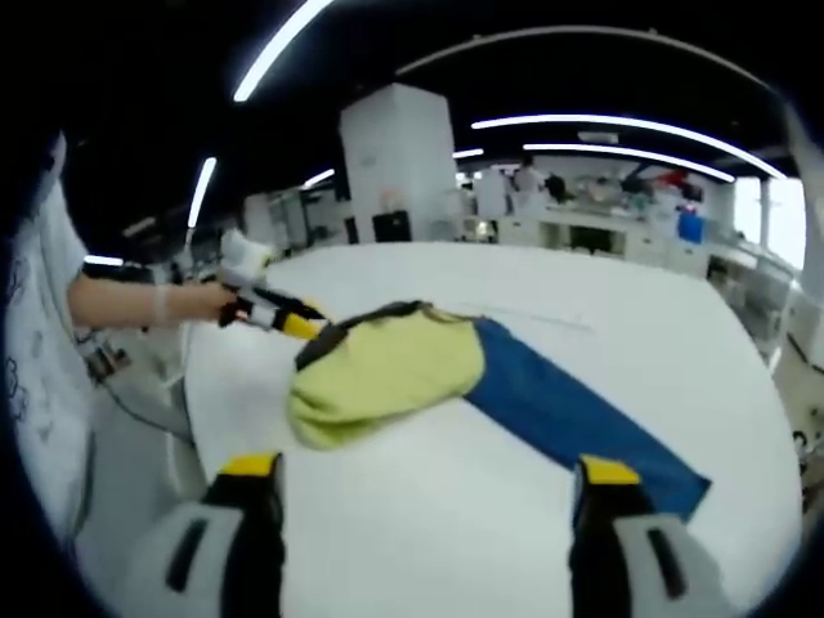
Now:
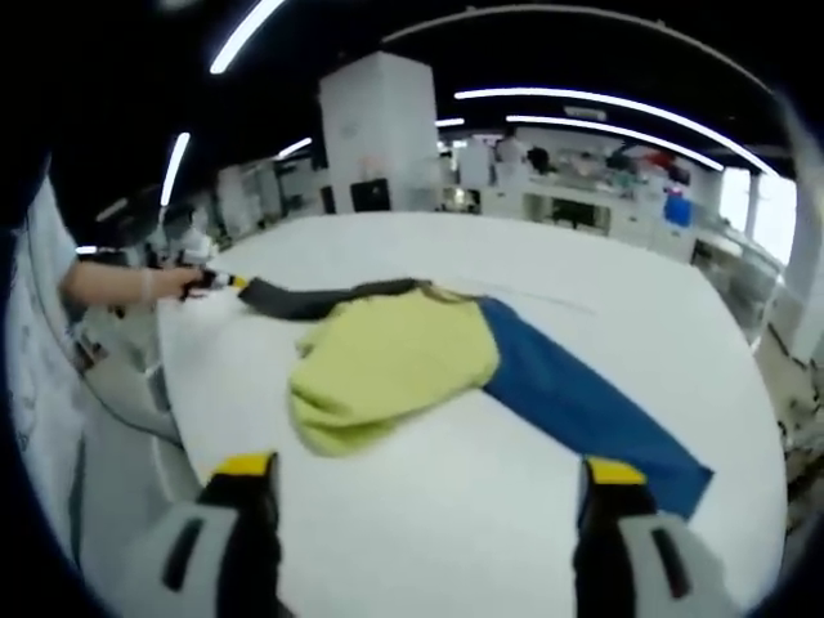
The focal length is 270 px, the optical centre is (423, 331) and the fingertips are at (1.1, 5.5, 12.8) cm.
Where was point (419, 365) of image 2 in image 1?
[408, 375]
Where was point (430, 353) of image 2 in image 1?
[420, 365]
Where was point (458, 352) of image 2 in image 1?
[446, 365]
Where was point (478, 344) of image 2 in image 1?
[466, 358]
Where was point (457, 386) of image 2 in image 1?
[439, 395]
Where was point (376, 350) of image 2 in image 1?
[372, 362]
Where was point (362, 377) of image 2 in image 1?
[354, 382]
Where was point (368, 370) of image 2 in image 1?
[362, 377]
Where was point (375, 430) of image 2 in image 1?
[361, 428]
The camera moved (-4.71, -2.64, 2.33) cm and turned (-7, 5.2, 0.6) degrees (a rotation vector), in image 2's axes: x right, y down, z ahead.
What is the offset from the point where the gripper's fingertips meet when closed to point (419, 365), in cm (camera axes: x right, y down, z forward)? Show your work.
Match in image 1: (408, 375)
Lens distortion: small
With the camera's turn undone = (408, 375) rotated by (7, -5.2, -0.6) degrees = (384, 342)
Shift in x = 384 − 419 = -35 px
Pixels from centre = 384 − 423 = -39 px
Depth = (focal length × move right − pixels from centre × move ahead) ÷ shift = (270 × (-4.71) − (-39) × 2.33) ÷ (-35) = (-1271.7 − (-90.87)) ÷ (-35) = -1180.83 ÷ (-35) = 33.7 cm
Right of the camera ≈ -0.6 cm
Down from the camera ≈ 4.1 cm
Offset = (right, down, depth) − fingertips = (-0.6, 4.1, 33.7) − (1.1, 5.5, 12.8) = (-1.7, -1.4, 20.9) cm
Between the fingers? no
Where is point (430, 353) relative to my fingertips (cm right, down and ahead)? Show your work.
Match in image 1: (420, 365)
Lens distortion: small
With the camera's turn undone = (420, 365) rotated by (7, -5.2, -0.6) degrees = (396, 332)
Shift in x = 396 − 430 = -34 px
Pixels from centre = 396 − 423 = -27 px
Depth = (focal length × move right − pixels from centre × move ahead) ÷ shift = (270 × (-4.71) − (-27) × 2.33) ÷ (-34) = (-1271.7 − (-62.91)) ÷ (-34) = -1208.79 ÷ (-34) = 35.6 cm
Right of the camera = (x − centre x) × depth ÷ focal length = (430 − 423) × 35.6 ÷ 270 = 0.9 cm
Down from the camera = (y − centre y) × depth ÷ focal length = (353 − 331) × 35.6 ÷ 270 = 2.9 cm
Offset = (right, down, depth) − fingertips = (0.9, 2.9, 35.6) − (1.1, 5.5, 12.8) = (-0.2, -2.6, 22.8) cm
Between the fingers? no
